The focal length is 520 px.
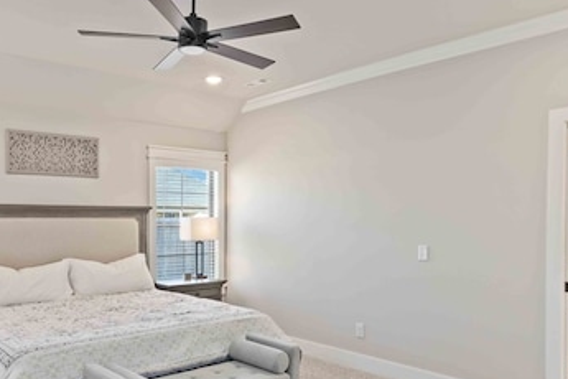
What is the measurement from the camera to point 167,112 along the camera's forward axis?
18.5ft

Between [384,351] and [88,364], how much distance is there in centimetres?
288

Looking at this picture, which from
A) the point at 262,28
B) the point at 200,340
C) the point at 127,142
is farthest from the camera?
the point at 127,142

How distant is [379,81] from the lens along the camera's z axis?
4913mm

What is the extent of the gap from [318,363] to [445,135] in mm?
2374

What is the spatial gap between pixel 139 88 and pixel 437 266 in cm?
322

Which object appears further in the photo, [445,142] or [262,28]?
[445,142]

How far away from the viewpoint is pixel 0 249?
4.38 meters

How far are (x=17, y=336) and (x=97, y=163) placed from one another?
103 inches

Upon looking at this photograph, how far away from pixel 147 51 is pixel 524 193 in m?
3.08

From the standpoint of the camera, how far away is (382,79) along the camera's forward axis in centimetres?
489

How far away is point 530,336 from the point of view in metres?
3.91

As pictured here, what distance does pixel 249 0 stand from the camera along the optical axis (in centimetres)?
337

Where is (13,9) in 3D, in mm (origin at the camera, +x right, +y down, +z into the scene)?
(-1753, -1167, 3262)

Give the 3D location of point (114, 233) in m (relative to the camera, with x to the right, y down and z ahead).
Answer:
(-1.79, 0.46, 5.21)

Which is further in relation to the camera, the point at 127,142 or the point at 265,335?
the point at 127,142

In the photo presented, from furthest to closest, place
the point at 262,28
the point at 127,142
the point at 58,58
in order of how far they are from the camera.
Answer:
the point at 127,142, the point at 58,58, the point at 262,28

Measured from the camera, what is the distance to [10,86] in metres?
4.42

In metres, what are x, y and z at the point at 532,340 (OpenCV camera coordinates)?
(1.75, 1.09, 3.90)

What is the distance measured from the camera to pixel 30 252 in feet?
15.0

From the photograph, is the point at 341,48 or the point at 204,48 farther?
the point at 341,48

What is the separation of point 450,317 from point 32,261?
3731 millimetres

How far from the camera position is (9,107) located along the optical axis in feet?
15.2
